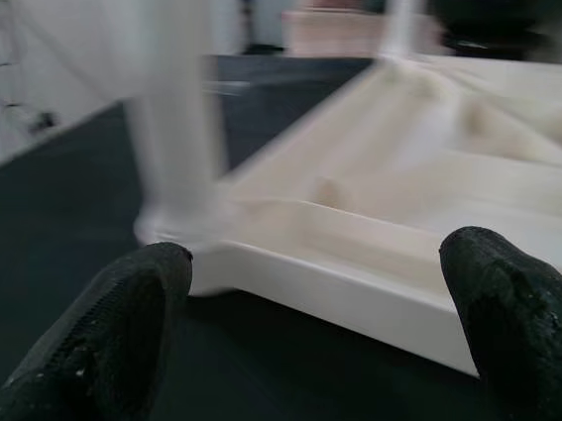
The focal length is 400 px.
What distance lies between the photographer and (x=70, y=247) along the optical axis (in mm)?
259

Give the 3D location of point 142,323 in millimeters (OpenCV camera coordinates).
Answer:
(-25, 21, 74)

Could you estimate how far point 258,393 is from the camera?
0.539 ft

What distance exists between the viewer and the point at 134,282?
74 millimetres

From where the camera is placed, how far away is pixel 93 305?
6.7 centimetres

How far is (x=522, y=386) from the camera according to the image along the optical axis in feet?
0.22

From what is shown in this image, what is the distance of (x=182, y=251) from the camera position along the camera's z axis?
0.327 ft

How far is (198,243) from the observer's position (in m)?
0.20

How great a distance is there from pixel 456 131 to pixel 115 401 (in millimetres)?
322

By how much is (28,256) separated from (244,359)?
0.17m

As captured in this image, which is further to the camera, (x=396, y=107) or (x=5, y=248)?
(x=396, y=107)

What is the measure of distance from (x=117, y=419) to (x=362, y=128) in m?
0.30

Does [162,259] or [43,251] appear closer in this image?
[162,259]

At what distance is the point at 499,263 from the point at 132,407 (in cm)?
7.2

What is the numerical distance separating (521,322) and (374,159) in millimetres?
235

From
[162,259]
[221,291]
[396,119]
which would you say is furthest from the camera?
[396,119]

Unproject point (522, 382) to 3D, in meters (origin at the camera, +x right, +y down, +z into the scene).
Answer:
(0.041, 0.029, 0.068)

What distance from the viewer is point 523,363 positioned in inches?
2.67

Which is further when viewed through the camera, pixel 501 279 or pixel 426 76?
pixel 426 76

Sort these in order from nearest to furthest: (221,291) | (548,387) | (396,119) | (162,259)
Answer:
(548,387)
(162,259)
(221,291)
(396,119)

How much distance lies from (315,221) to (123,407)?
0.16 metres

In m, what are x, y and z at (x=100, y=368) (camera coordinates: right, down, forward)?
(-0.028, 0.024, 0.062)

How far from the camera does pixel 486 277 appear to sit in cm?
7.9
